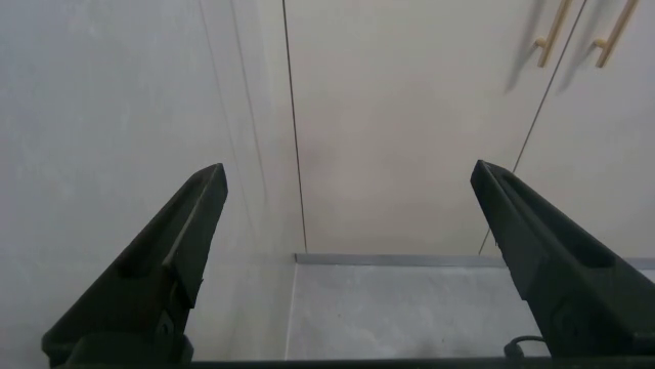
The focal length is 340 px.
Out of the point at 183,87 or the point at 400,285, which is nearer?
the point at 183,87

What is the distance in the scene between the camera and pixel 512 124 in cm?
54.3

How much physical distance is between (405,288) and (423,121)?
0.431 m

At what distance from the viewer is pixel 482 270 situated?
820 millimetres

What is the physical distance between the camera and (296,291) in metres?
0.780

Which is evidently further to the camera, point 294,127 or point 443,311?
point 443,311

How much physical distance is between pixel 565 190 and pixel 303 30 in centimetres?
55.9

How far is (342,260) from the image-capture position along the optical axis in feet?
2.739

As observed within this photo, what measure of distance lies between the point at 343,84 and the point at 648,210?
664mm

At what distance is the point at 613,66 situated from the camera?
19.00 inches

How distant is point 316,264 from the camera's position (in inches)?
32.98

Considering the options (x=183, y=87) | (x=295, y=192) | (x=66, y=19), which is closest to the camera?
(x=66, y=19)

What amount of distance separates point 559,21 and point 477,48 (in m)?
0.099

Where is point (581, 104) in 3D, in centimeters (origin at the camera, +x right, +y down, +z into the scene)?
(40.3, -12.7, 51.9)

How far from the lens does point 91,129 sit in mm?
145

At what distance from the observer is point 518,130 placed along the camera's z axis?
55.0 cm

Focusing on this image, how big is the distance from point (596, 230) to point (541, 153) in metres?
0.265

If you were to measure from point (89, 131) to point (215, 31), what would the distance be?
6.54 inches

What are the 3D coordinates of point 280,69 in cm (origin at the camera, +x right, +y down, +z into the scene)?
(-6.4, -16.5, 47.6)

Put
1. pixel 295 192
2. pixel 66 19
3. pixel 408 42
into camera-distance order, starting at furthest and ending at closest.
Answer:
pixel 295 192, pixel 408 42, pixel 66 19

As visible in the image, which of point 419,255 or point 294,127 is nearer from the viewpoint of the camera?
point 294,127

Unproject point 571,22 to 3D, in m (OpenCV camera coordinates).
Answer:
(0.333, -0.221, 0.448)

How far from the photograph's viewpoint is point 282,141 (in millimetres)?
553
